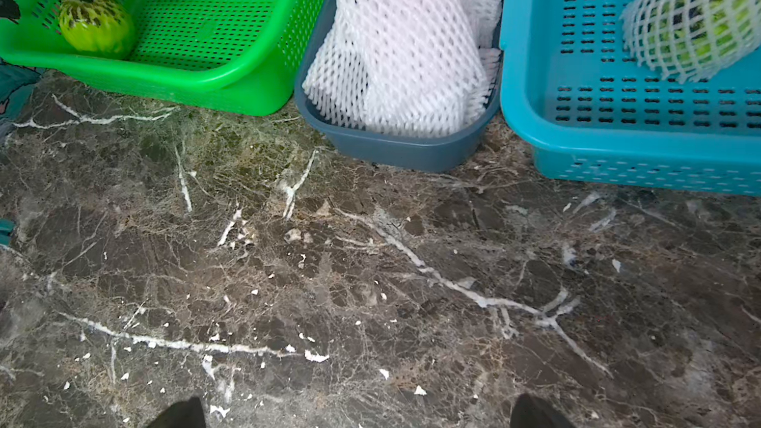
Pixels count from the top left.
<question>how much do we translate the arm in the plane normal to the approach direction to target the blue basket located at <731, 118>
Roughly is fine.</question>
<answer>Right by 0.28m, up by 0.04m.</answer>
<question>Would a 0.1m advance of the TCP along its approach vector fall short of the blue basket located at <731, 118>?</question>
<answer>Yes.</answer>
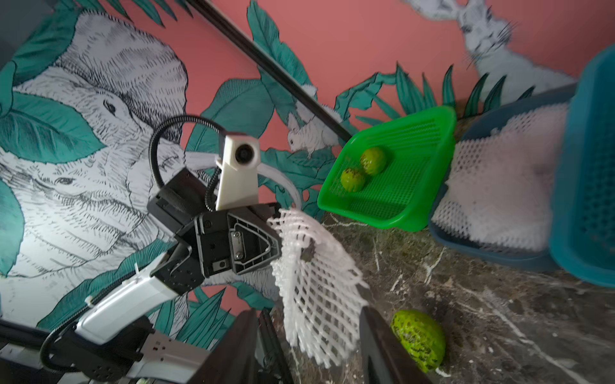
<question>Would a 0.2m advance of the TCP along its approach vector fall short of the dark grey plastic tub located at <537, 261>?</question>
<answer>No.</answer>
